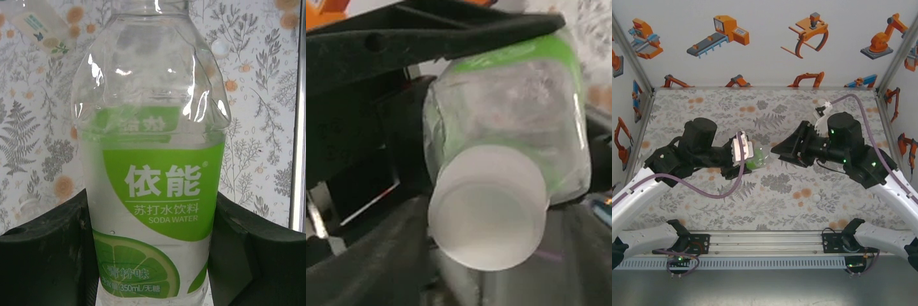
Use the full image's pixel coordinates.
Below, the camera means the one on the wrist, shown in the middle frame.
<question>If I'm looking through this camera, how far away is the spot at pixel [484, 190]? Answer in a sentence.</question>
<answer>The camera sees the spot at pixel [484, 190] at a depth of 5.2 in.</answer>
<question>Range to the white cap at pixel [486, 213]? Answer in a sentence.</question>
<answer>Measured from the camera, the white cap at pixel [486, 213] is 5.3 in away.</answer>
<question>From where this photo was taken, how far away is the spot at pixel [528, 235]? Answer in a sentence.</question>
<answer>The distance from the camera to the spot at pixel [528, 235] is 5.4 in.</answer>
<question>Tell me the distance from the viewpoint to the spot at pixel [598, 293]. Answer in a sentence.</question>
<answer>The camera's distance to the spot at pixel [598, 293] comes out to 3.8 in.</answer>
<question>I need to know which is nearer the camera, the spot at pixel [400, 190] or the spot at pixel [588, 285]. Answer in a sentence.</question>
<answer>Between the spot at pixel [400, 190] and the spot at pixel [588, 285], the lens is nearest to the spot at pixel [588, 285].</answer>
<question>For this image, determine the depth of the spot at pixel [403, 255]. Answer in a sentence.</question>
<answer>Along the camera's viewing axis, the spot at pixel [403, 255] is 4.5 in out.</answer>
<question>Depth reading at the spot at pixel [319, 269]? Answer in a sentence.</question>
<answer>The camera sees the spot at pixel [319, 269] at a depth of 3.8 in.</answer>
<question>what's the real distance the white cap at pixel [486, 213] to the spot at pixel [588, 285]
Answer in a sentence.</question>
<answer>distance from the white cap at pixel [486, 213] to the spot at pixel [588, 285] is roughly 1.5 in</answer>
